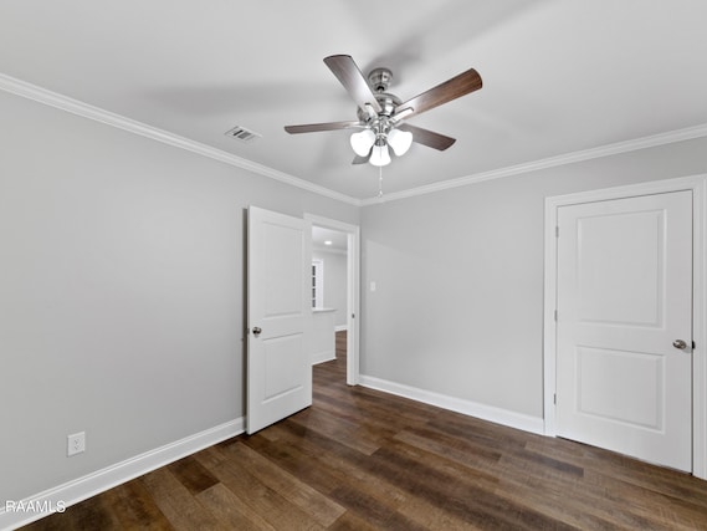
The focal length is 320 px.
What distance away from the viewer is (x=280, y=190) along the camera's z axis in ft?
10.8

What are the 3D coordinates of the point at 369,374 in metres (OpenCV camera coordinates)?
(0.20, 1.40, 4.13)

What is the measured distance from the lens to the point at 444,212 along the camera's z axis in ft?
11.7

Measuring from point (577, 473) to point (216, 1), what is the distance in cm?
348

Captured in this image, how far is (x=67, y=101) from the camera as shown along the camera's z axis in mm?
1975

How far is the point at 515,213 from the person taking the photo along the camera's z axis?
10.1ft

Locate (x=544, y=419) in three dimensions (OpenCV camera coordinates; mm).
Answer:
(1693, 1364, 2862)

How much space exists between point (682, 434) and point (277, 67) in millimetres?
3622

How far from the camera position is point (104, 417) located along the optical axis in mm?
2108

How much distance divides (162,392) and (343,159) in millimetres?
2368

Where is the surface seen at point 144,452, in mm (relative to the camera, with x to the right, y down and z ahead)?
(-1480, 1319, 2282)

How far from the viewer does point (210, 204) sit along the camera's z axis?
2721 mm

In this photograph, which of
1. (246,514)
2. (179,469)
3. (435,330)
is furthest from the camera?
(435,330)

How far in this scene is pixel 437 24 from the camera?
4.54 feet

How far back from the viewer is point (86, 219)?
2062mm

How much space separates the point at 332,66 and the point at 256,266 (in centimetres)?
199

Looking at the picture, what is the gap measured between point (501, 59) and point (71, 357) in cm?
297

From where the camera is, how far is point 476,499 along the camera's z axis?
6.65ft

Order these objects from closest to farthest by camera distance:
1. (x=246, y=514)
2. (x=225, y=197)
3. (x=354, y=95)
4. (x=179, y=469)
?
(x=354, y=95) → (x=246, y=514) → (x=179, y=469) → (x=225, y=197)

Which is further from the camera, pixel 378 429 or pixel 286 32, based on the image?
pixel 378 429

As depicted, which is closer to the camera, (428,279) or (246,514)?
(246,514)

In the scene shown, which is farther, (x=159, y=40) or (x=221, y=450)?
(x=221, y=450)

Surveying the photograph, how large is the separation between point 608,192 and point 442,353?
6.90 feet
